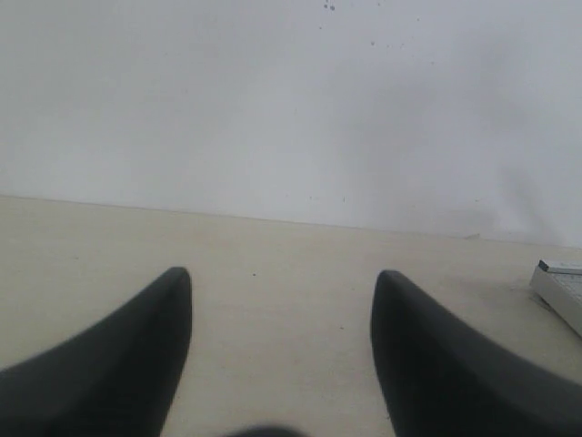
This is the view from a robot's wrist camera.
Q: How far would I have to move to get from the surface at 90,25 to the surface at 408,314 in a straight line? In metres, please. Round it.
A: 0.61 m
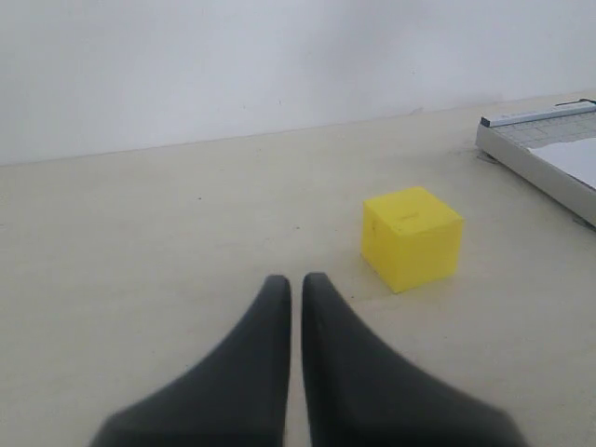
Q: How far would I have to move to get from the surface at 87,123 to the surface at 414,90 in a straight line? In metres, please. Round it.
A: 0.48 m
